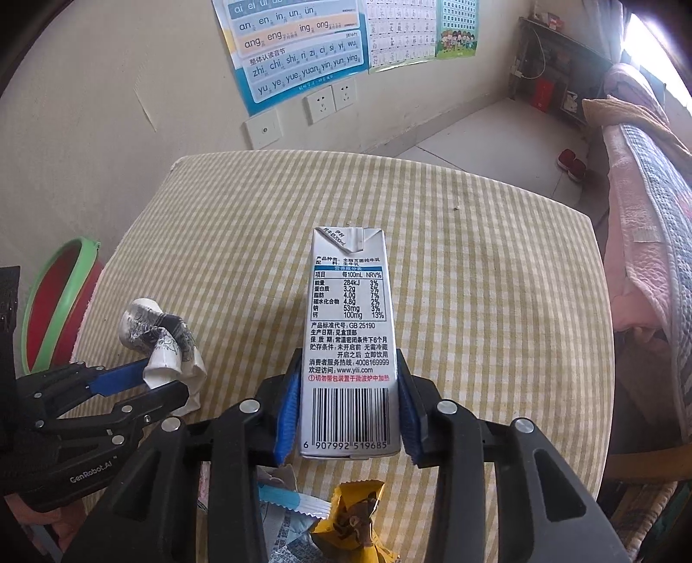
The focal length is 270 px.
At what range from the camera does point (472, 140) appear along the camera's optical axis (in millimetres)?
1007

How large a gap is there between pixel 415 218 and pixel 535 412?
0.18 meters

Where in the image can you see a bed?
(649, 216)

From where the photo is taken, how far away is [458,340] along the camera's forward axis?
16.2 cm

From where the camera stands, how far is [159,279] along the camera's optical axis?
0.694 feet

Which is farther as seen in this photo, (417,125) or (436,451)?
(417,125)

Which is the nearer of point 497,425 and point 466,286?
point 497,425

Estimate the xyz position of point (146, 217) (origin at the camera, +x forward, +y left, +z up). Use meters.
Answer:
(0.260, 0.256, 0.096)

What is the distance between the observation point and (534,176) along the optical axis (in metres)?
0.88

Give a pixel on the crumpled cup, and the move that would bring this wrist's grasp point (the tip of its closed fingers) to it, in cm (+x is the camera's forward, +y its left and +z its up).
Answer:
(162,346), offset (0.8, 11.8, 0.2)

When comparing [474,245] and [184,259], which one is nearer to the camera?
[474,245]

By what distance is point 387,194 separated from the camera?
0.23m

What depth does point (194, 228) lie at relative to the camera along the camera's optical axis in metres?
0.24

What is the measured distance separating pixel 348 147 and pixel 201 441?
86.9cm

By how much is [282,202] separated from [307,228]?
45mm

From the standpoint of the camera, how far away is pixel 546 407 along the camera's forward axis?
0.13 meters

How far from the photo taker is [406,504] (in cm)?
11.7

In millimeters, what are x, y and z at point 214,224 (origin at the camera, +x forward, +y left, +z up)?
(234, 130, 67)

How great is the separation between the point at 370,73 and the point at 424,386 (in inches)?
33.44
